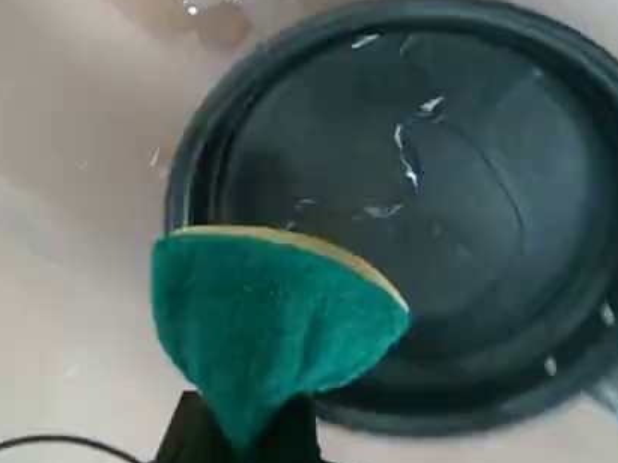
<question>How far does the camera sit from point (457,89)? Use cm. Format: JSON</question>
<answer>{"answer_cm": 18.7}</answer>
<question>How far does the camera sit from point (339,136)? Use cm. Format: JSON</question>
<answer>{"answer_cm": 20.0}</answer>
<question>How far does the camera sit from point (227,349)? Use cm. Format: JSON</question>
<answer>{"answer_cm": 13.0}</answer>
<question>How far does the camera sit from the black pan @ (460,188)? Use cm. Format: JSON</question>
<answer>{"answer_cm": 20.3}</answer>
<question>How far does the camera sit from point (312,438)? Use cm. Format: JSON</question>
<answer>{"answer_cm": 12.0}</answer>
